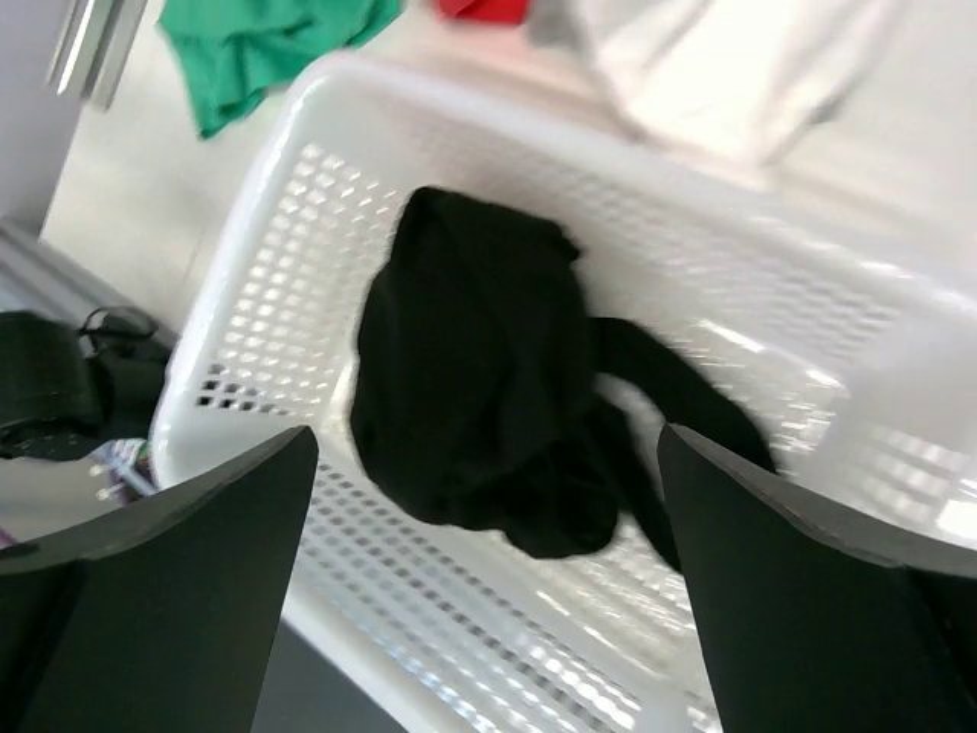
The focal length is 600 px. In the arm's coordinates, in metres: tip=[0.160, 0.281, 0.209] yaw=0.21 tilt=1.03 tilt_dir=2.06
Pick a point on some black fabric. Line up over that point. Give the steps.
Black fabric: pixel (483, 426)
Where the gripper would land: (635, 433)
Offset right in the picture ~ -0.059 m
Offset up in the picture ~ 0.003 m
Picture right, in the arm's axes = (cos(yaw), sin(yaw)) = (cos(0.21), sin(0.21)) = (0.978, 0.208)
Picture up, in the arm's axes = (-sin(yaw), cos(yaw)) = (-0.208, 0.978)
Move = offset right * picture right + offset up * picture up = -0.059 * (0.978, 0.208) + 0.003 * (-0.208, 0.978) = (-0.058, -0.009) m
Goal = tip + move = (0.160, 0.281) + (-0.058, -0.009) = (0.102, 0.272) m
Distance to move = sqrt((-0.058)**2 + (-0.009)**2) = 0.059 m
Lined up before the move (within 0.02 m)? 0.059 >= 0.02, so no
